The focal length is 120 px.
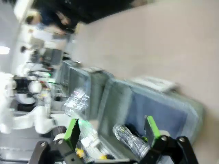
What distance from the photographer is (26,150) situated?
2.953 metres

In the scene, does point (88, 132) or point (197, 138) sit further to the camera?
point (88, 132)

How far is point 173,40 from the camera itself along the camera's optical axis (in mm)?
305

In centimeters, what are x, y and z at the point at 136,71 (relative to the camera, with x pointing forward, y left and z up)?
(41.7, -9.3, 4.3)

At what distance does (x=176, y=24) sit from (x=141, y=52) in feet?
0.511

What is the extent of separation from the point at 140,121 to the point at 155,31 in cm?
29.8

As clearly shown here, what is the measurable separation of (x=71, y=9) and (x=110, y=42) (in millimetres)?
397

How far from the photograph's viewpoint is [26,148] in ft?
9.874

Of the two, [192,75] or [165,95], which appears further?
[192,75]

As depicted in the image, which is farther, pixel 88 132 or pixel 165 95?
pixel 88 132

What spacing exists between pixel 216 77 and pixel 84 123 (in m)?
0.970

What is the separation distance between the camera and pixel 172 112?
0.284m

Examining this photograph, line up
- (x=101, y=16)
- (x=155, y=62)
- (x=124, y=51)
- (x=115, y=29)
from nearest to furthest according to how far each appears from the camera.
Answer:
1. (x=155, y=62)
2. (x=124, y=51)
3. (x=115, y=29)
4. (x=101, y=16)

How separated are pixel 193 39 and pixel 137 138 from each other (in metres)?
0.317

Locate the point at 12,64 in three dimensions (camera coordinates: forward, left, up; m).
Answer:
(4.017, 4.106, 0.816)

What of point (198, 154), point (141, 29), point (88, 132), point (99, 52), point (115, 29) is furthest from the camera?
point (88, 132)

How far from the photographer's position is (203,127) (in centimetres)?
21.5

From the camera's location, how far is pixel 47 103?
251.1 cm

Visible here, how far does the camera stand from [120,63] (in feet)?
1.637

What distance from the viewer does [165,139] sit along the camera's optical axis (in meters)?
0.092

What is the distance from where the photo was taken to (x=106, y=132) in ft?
1.406

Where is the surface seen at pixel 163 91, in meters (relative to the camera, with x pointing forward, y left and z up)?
(0.253, -0.118, -0.015)

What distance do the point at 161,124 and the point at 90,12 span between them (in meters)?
0.755
